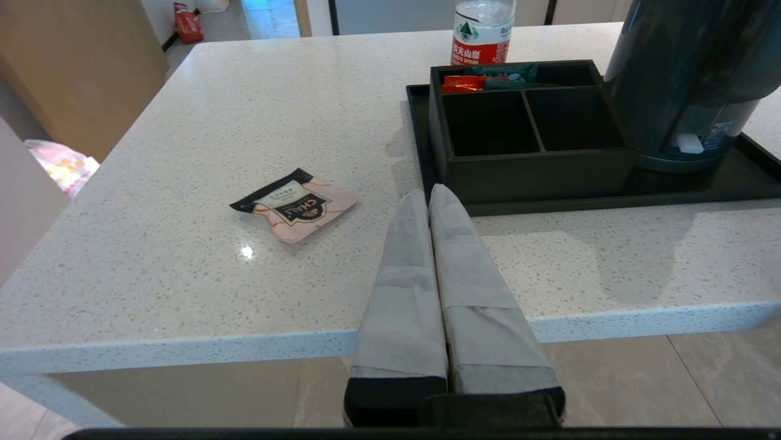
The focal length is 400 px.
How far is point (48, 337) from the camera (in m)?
0.301
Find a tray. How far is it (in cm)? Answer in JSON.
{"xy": [744, 179], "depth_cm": 39.4}
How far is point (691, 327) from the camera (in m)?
0.317
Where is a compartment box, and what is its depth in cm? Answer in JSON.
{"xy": [529, 144], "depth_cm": 35.7}
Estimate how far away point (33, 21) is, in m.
1.600
